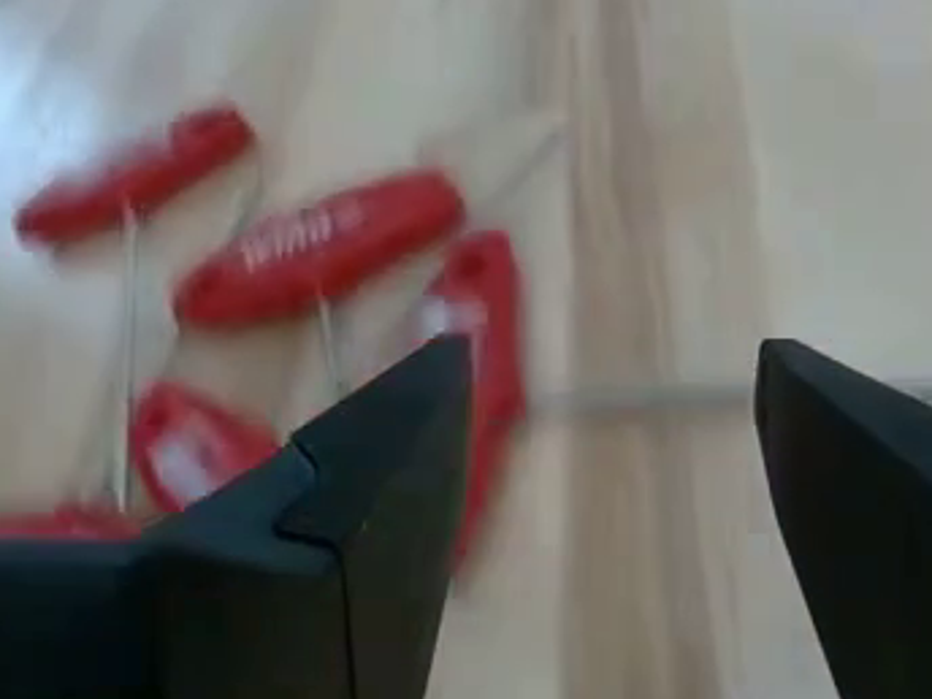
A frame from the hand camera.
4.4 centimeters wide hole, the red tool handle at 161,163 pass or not yes
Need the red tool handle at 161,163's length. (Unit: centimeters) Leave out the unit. 7.6
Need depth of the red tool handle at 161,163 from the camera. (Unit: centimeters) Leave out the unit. 25.7
